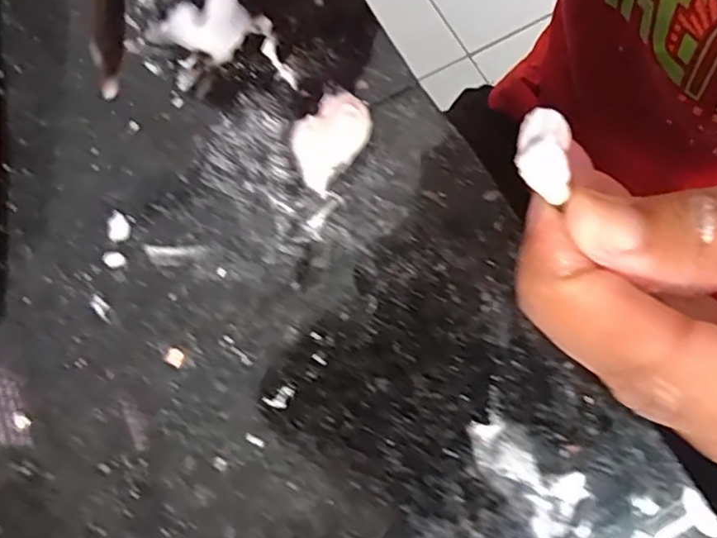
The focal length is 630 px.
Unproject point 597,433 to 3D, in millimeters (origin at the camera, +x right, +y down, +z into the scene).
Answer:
(42, 28, 106)

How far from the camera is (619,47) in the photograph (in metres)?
0.286

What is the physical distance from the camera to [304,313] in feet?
0.401

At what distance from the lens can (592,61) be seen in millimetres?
315

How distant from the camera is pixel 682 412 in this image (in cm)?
9.0

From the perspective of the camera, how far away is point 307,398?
0.117 meters

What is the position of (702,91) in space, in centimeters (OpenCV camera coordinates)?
(14.3, -7.4, 23.7)

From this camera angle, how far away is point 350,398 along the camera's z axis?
4.56 inches

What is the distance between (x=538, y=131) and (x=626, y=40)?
0.715 ft

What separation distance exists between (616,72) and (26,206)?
0.268 meters

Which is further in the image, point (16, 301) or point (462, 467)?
point (16, 301)

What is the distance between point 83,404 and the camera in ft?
0.406

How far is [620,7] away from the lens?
26.5 cm

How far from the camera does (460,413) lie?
111mm

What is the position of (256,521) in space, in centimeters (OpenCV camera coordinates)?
(-1.6, 4.1, 11.3)

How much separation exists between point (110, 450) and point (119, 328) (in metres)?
0.022

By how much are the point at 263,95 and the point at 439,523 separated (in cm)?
9.2

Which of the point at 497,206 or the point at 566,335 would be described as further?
the point at 497,206

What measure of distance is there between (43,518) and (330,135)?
8.4 centimetres

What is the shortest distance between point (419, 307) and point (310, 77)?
0.057 m
